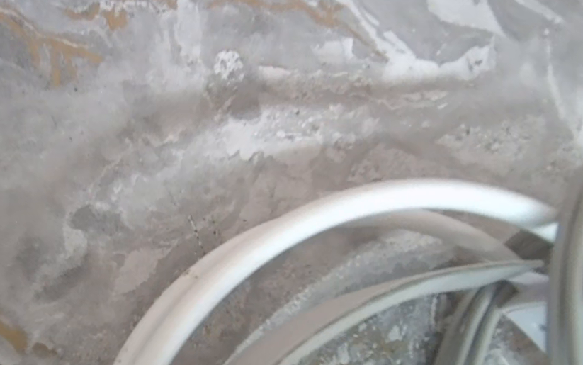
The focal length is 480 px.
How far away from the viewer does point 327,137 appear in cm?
16.6

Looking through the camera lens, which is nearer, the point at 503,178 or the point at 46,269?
the point at 46,269

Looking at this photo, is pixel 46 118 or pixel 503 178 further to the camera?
pixel 503 178

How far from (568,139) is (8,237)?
0.200m

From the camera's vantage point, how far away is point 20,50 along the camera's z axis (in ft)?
0.406

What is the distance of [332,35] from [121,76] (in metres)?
0.070

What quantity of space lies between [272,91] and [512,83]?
9.3cm

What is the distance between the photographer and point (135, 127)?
0.446ft

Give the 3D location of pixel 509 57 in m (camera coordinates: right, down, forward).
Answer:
(0.072, -0.038, 0.204)

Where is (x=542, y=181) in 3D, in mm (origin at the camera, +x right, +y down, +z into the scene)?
(87, 3, 206)

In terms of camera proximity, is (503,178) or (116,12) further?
(503,178)

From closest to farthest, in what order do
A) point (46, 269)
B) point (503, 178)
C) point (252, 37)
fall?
point (46, 269) < point (252, 37) < point (503, 178)

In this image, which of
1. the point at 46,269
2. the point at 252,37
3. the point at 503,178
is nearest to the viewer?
the point at 46,269

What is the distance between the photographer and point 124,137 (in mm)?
134

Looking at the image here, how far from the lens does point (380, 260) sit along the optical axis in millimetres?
169

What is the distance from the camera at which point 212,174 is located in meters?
0.145

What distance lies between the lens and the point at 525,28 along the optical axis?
8.23 inches

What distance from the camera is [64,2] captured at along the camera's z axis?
0.131 metres

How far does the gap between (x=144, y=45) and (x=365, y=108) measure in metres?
0.074

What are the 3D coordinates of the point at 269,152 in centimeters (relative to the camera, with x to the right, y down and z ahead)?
(-0.8, -0.8, 15.5)

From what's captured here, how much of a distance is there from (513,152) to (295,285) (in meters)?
0.096

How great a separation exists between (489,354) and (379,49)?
106 millimetres

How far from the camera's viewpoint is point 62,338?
0.118 meters
